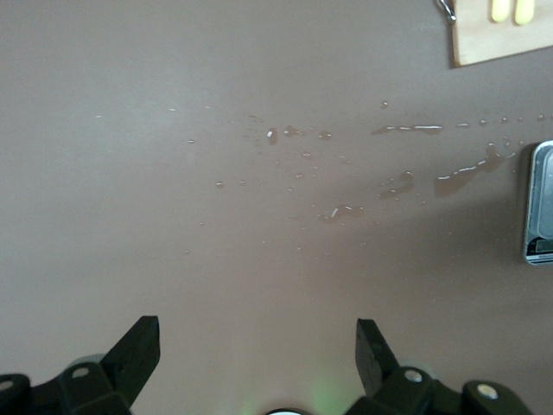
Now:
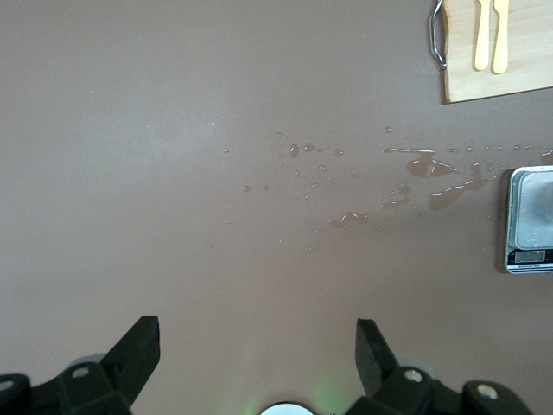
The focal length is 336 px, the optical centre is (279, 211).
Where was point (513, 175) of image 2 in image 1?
[536, 152]
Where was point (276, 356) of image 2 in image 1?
[269, 364]
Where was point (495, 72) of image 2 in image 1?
[517, 22]
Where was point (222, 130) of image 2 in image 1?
[184, 117]
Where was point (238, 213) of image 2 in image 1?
[213, 213]
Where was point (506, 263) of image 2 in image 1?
[525, 253]
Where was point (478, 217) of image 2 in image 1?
[492, 202]
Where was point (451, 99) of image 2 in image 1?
[461, 62]
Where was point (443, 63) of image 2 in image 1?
[451, 15]
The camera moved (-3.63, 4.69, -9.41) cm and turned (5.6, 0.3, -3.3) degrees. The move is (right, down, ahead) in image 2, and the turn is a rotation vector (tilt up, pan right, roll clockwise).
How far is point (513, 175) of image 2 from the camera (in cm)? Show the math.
Match in image 1: (536, 152)
Lens distortion: small
Without the rotation = (536, 152) rotated by (-5.6, -0.3, 3.3) degrees = (533, 200)
Shift in y = 200 - 175 = 25 px
Pixels from centre = 200 - 211 = -11 px
Depth = (focal length * move down - pixels from centre * move ahead) / shift = (336 * 4.69 - (-11) * (-9.41)) / 25 = (1575.84 - 103.51) / 25 = 1472.33 / 25 = 58.9 cm
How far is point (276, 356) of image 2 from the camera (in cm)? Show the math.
Match in image 1: (269, 364)
Lens distortion: small
Without the rotation = (269, 364) rotated by (-5.6, -0.3, 3.3) degrees = (256, 405)
Shift in y = 405 - 356 = 49 px
Pixels from centre = 405 - 211 = 194 px
Depth = (focal length * move down - pixels from centre * move ahead) / shift = (336 * 4.69 - 194 * (-9.41)) / 49 = (1575.84 - (-1825.54)) / 49 = 3401.38 / 49 = 69.4 cm
